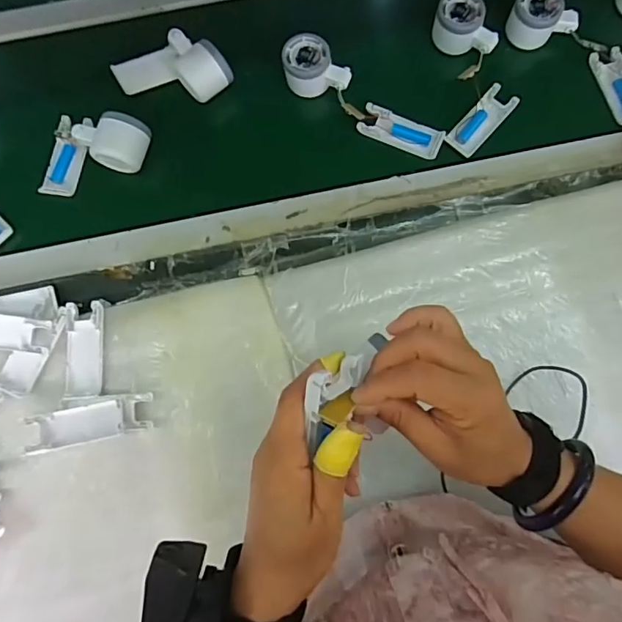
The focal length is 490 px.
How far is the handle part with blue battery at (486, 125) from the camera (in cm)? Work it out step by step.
Opposite edges: (517, 96), (462, 155)
Physical size: about 10.1 cm
Apparent size = sqrt((517 - 462)^2 + (155 - 96)^2) = 81 px
Distance from the camera = focal length * physical size / apparent size = 490 * 10.1 / 81 = 61.1 cm
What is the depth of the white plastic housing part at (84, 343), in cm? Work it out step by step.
Opposite edges: (92, 301), (90, 396)
Physical size: about 10.6 cm
Apparent size = sqrt((92 - 90)^2 + (396 - 301)^2) = 95 px
Distance from the camera = focal length * physical size / apparent size = 490 * 10.6 / 95 = 54.7 cm
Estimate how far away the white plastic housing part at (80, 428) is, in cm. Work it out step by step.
Opposite edges: (28, 426), (153, 396)
Physical size: about 13.7 cm
Apparent size = sqrt((153 - 28)^2 + (426 - 396)^2) = 129 px
Distance from the camera = focal length * physical size / apparent size = 490 * 13.7 / 129 = 52.0 cm
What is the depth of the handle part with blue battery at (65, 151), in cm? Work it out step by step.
Opposite edges: (69, 116), (46, 194)
Physical size: about 10.3 cm
Apparent size = sqrt((69 - 46)^2 + (194 - 116)^2) = 81 px
Distance from the camera = focal length * physical size / apparent size = 490 * 10.3 / 81 = 62.3 cm
